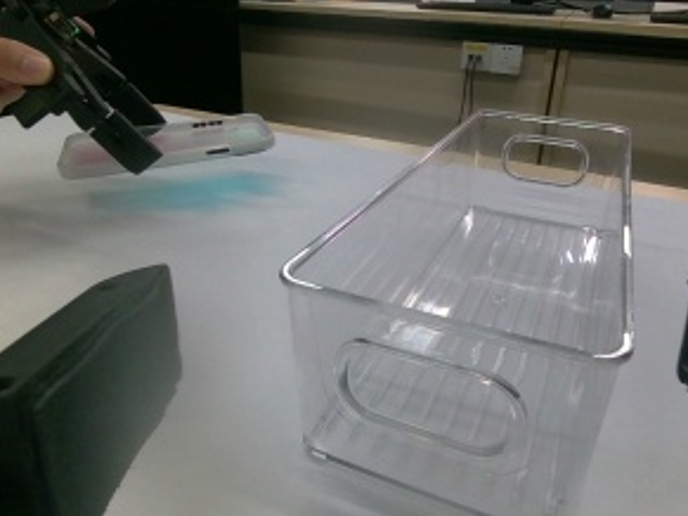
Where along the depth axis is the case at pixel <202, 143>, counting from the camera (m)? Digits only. 0.40
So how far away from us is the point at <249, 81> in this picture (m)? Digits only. 1.81
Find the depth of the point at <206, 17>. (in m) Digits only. 1.37
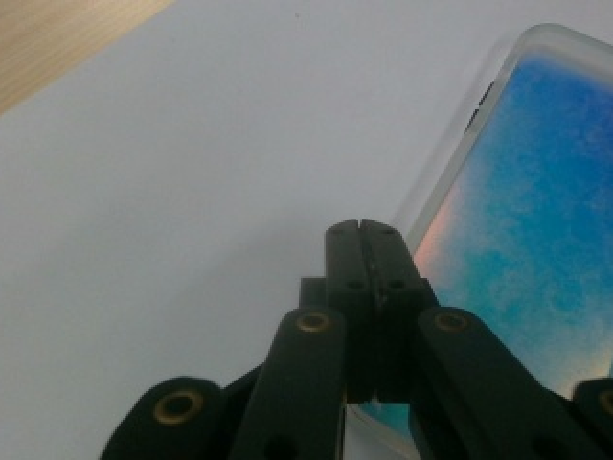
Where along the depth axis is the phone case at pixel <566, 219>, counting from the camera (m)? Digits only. 0.13
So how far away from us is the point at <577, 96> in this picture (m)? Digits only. 0.14
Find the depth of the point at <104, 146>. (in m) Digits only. 0.14
